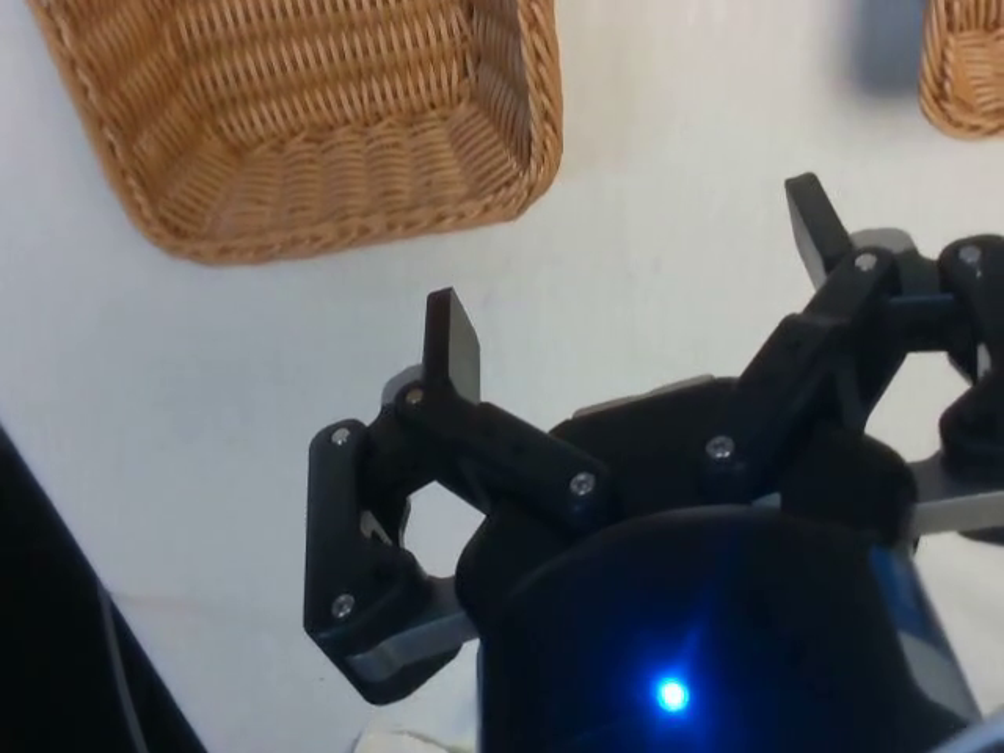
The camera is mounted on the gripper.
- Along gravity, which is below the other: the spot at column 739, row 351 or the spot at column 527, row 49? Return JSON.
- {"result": "spot at column 739, row 351"}
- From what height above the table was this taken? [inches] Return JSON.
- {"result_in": 17.9}
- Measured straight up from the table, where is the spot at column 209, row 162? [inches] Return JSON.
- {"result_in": 0.9}
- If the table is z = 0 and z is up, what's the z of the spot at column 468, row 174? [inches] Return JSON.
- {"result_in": 1.8}
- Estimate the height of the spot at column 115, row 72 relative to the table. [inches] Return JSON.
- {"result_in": 1.8}
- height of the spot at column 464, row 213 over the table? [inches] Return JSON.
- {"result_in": 2.5}
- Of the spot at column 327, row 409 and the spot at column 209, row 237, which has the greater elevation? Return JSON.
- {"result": "spot at column 209, row 237"}
